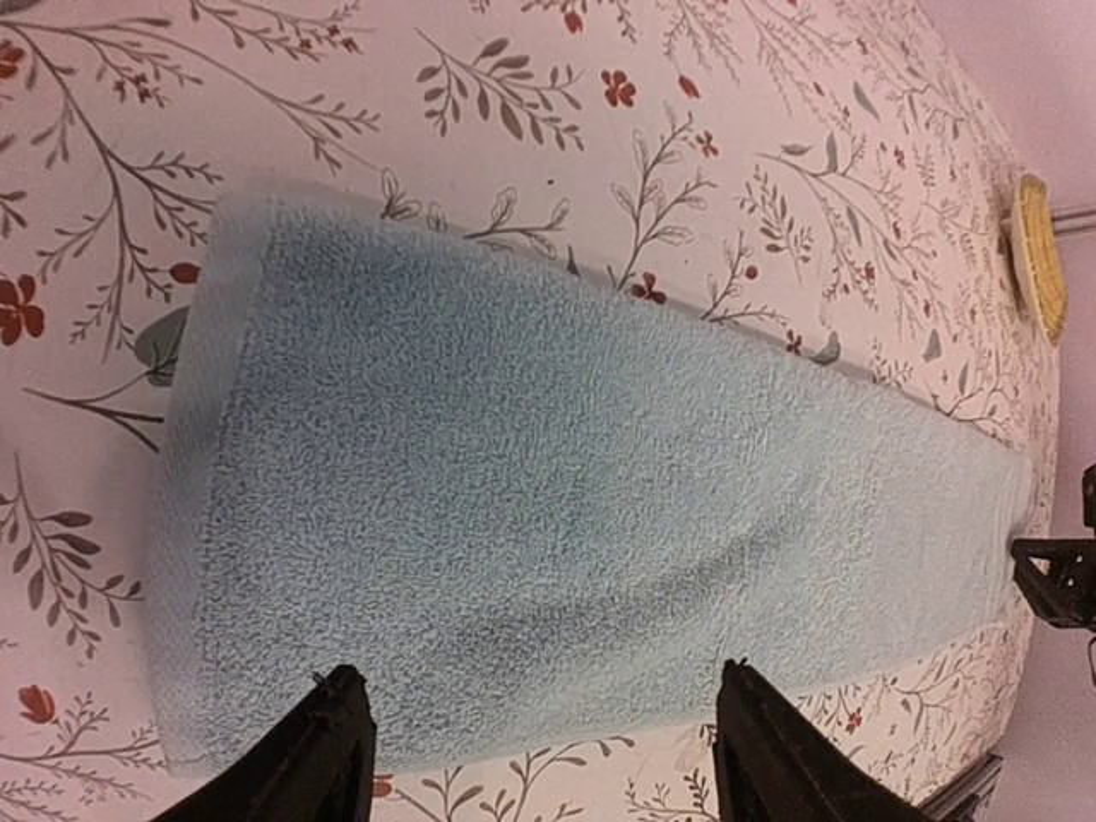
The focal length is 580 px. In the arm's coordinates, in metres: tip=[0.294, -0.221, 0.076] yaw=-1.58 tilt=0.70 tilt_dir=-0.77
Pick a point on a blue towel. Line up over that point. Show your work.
Blue towel: pixel (482, 478)
Where the gripper would land: (423, 601)
Gap right in the image ≈ 0.018 m
Gap up in the image ≈ 0.033 m
Image right, in the arm's axes = (cos(yaw), sin(yaw)) = (cos(-1.58), sin(-1.58)) = (-0.009, -1.000)
Image up, in the arm's axes = (-sin(yaw), cos(yaw)) = (1.000, -0.009)
Move = gap right × image right + gap up × image up = 0.018 × (-0.009, -1.000) + 0.033 × (1.000, -0.009) = (0.033, -0.018) m
Goal = tip + move = (0.294, -0.221) + (0.033, -0.018) = (0.327, -0.239) m
Length of the move = √(0.033² + (-0.018)²) = 0.038 m
Lined up already (within 0.02 m)? 0.038 ≥ 0.02, so no
